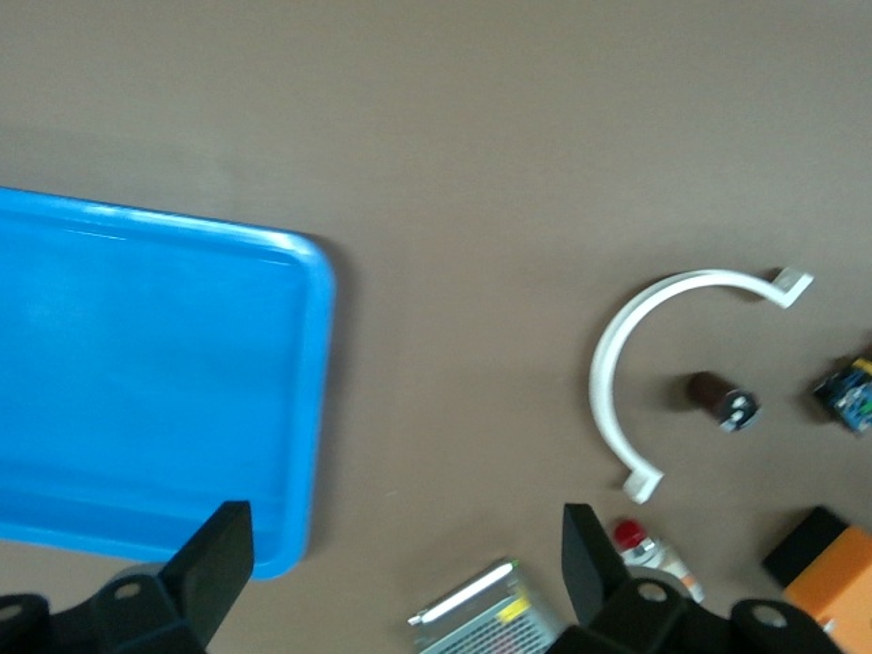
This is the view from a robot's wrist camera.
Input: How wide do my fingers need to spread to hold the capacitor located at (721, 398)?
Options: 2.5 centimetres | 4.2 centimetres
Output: 2.5 centimetres
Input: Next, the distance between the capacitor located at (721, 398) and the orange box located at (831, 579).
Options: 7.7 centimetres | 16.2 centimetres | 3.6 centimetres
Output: 16.2 centimetres
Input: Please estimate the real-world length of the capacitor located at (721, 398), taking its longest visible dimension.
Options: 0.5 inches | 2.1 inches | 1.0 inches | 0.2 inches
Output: 2.1 inches
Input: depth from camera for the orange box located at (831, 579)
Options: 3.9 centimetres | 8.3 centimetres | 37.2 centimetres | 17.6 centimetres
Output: 37.2 centimetres
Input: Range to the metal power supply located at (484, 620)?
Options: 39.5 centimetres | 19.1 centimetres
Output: 39.5 centimetres
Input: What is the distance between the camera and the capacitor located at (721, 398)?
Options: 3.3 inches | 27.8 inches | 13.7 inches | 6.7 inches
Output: 13.7 inches
